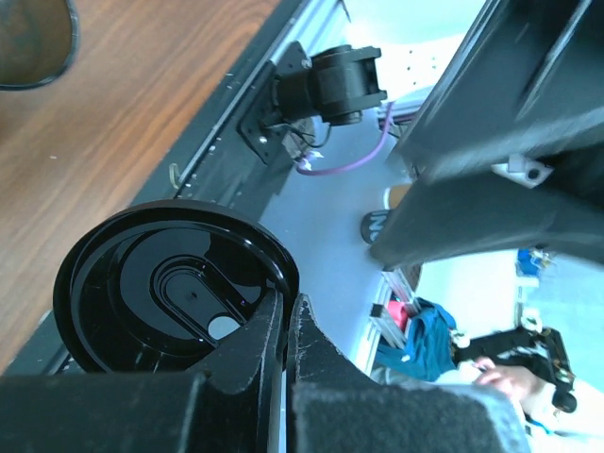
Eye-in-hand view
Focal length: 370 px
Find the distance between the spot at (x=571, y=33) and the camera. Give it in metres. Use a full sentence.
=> In this image, the depth of the spot at (x=571, y=33) is roughly 0.11 m.
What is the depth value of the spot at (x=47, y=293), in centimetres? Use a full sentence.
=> The spot at (x=47, y=293) appears at a camera distance of 29 cm.
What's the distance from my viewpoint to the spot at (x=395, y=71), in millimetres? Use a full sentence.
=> Along the camera's viewing axis, the spot at (x=395, y=71) is 422 mm out.
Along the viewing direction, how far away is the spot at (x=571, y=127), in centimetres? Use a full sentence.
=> The estimated depth of the spot at (x=571, y=127) from the camera is 10 cm.
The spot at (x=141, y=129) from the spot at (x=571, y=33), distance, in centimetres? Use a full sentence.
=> The Euclidean distance from the spot at (x=141, y=129) to the spot at (x=571, y=33) measures 34 cm.
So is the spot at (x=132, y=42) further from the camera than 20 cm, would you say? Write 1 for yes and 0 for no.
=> 1
